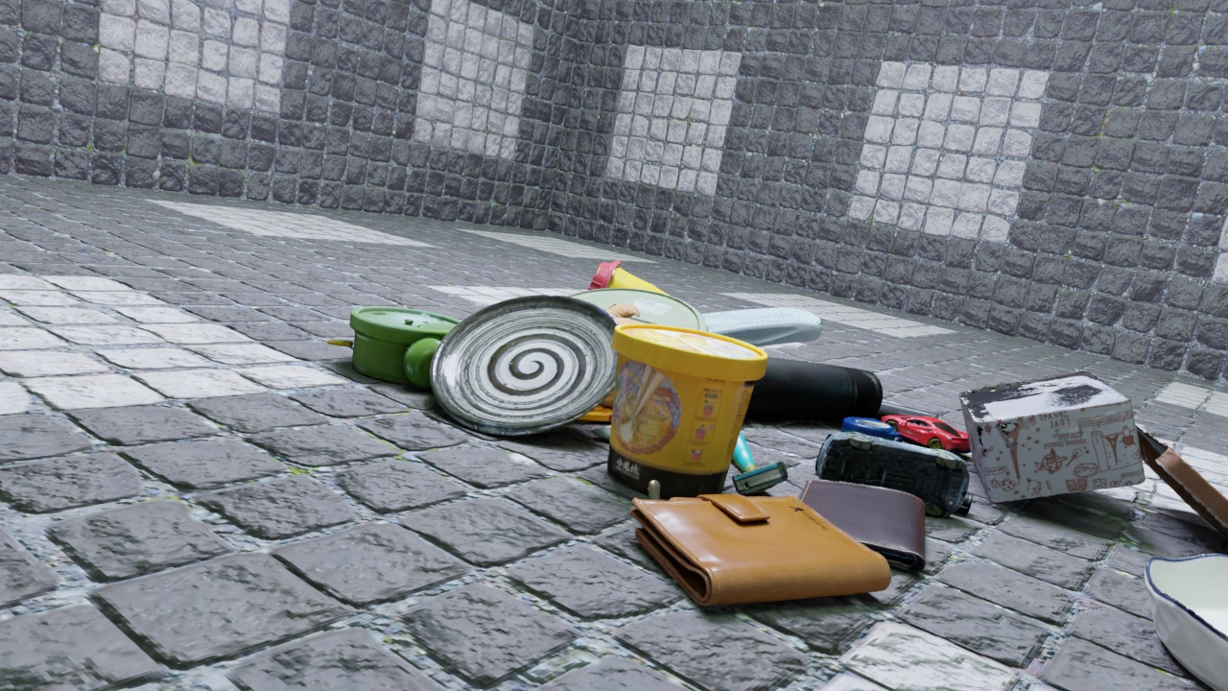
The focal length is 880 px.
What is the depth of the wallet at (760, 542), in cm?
55.1
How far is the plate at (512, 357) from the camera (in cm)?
78.8
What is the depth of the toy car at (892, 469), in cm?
72.7
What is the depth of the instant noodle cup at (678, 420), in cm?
68.1
